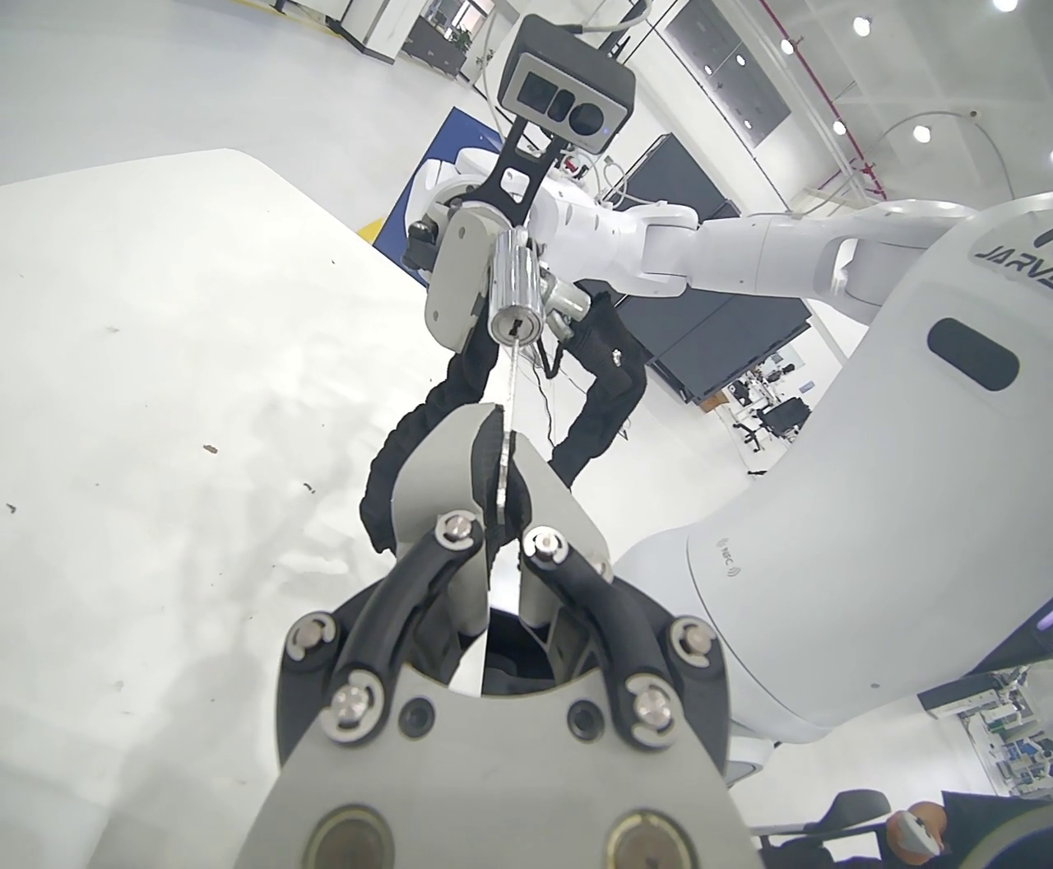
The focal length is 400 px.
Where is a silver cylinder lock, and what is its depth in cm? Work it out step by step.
Location: (517, 309)
Opposite edges: (490, 286), (541, 286)
Span in the image = 541 − 490 = 51 px
Physical span ≈ 1.8 cm
Distance from the camera = focal length × physical span / span in the image = 400 × 1.8 / 51 = 14.1 cm
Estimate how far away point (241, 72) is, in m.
2.232
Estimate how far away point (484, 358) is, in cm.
19.0
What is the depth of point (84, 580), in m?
0.212
